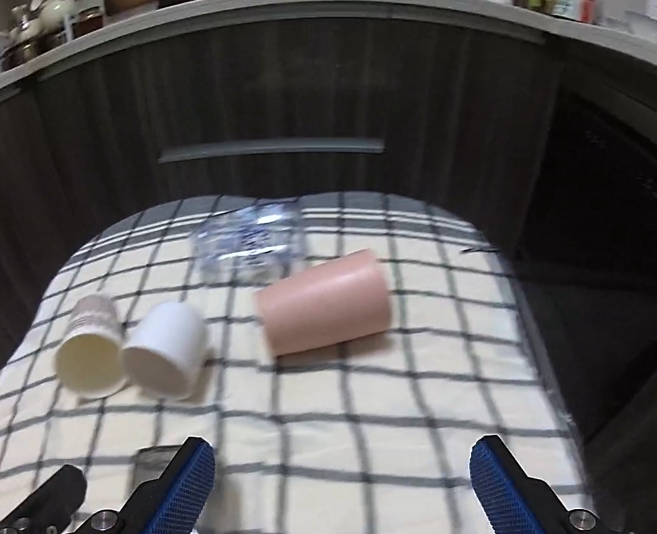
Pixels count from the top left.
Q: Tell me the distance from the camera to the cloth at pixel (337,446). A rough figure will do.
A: 0.26 m
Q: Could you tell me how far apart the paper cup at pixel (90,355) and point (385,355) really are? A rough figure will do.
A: 0.26 m
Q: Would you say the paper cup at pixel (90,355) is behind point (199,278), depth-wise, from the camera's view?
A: no
